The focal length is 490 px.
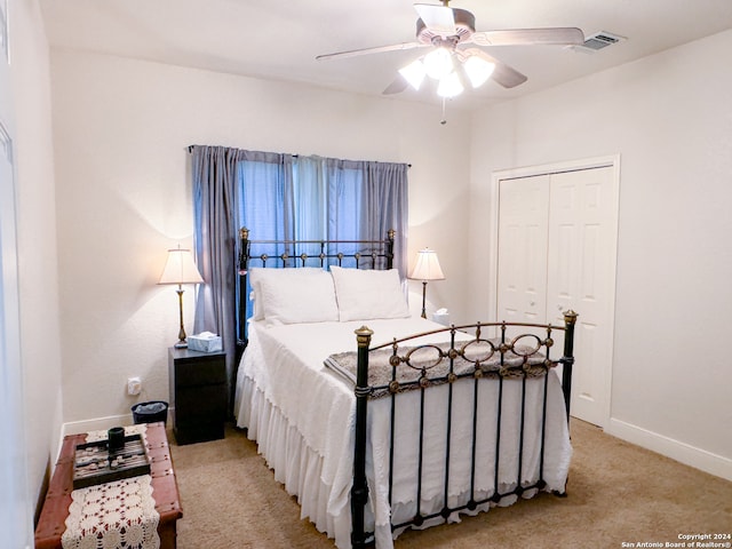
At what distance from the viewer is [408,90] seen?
4.18m

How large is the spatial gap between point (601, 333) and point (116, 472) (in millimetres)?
3320

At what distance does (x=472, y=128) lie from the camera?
4.89 metres

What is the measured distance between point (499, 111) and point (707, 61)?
5.92 feet

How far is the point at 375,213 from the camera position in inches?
172

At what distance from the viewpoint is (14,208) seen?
2.93ft

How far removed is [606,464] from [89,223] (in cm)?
381

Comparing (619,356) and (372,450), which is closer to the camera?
(372,450)

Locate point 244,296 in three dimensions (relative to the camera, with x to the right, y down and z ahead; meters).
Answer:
(-0.95, 0.17, 3.81)

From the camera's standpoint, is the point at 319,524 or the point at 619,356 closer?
the point at 319,524

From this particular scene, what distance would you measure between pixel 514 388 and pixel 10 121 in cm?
232

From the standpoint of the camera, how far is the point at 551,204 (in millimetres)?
4113

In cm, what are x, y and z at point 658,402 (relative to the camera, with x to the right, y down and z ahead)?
(199, 87, 333)

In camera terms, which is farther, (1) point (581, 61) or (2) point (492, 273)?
(2) point (492, 273)

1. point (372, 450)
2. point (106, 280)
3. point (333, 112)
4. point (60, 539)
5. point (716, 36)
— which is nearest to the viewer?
point (60, 539)

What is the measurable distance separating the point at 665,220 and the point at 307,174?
8.70ft

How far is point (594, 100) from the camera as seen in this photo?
12.2ft

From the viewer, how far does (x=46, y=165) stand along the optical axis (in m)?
2.89

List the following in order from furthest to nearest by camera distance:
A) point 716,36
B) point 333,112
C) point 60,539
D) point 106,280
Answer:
point 333,112 > point 106,280 > point 716,36 > point 60,539

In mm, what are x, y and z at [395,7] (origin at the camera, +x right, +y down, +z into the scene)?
(157, -1439, 2635)

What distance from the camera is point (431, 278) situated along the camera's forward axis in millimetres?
4348

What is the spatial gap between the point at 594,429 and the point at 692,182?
189 cm

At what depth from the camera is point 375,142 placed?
4.41 m
